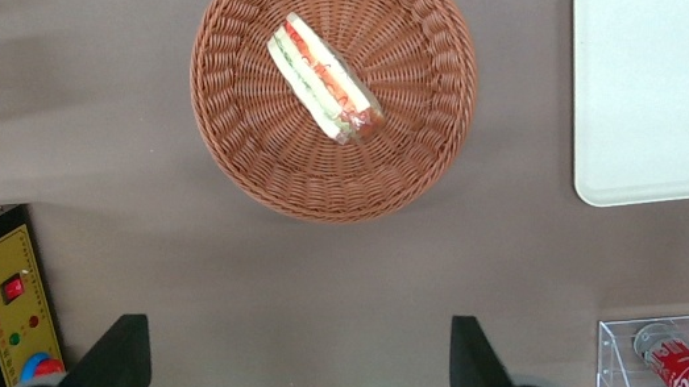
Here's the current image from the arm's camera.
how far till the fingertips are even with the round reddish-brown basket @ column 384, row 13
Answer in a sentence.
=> In the gripper's forward direction, the gap from the tips to the round reddish-brown basket @ column 384, row 13 measures 16 in.
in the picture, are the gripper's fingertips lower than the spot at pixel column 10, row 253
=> Yes.
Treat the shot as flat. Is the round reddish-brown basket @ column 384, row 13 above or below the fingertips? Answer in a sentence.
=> The round reddish-brown basket @ column 384, row 13 appears above the fingertips in the shot.
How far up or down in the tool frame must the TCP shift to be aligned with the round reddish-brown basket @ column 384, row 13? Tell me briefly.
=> Go 6 in up.
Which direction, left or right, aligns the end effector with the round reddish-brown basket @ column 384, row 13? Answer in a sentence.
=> The side of the gripper that the round reddish-brown basket @ column 384, row 13 is on is the right.
